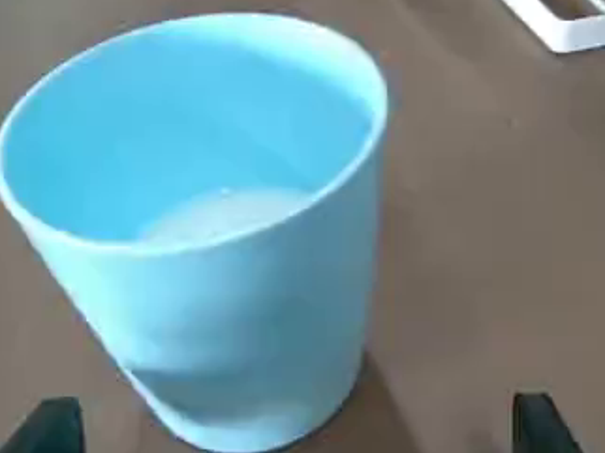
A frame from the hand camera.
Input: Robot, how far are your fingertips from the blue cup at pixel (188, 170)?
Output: approx. 6.1 cm
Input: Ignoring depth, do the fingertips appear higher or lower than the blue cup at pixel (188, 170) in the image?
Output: lower
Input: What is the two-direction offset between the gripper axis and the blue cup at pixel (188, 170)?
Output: 3.0 cm to the left / 4.5 cm up
